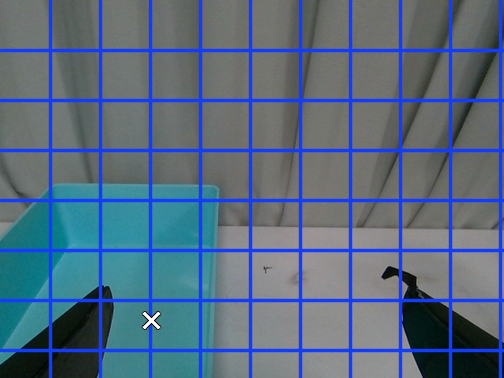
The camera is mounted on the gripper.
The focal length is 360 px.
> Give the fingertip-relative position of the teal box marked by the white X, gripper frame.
8.7 centimeters left / 25.2 centimeters down / 22.6 centimeters forward
